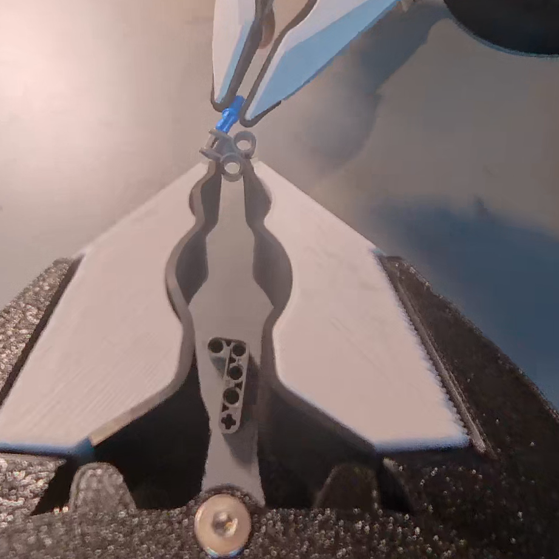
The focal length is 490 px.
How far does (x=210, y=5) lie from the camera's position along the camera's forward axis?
0.829 ft

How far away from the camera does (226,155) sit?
14.4 centimetres

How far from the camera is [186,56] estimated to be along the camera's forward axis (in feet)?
0.780

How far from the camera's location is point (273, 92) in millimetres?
146

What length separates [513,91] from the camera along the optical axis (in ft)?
0.811

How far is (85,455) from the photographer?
0.065 meters

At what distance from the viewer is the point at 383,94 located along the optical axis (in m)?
0.239

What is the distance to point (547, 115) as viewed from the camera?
0.243 m
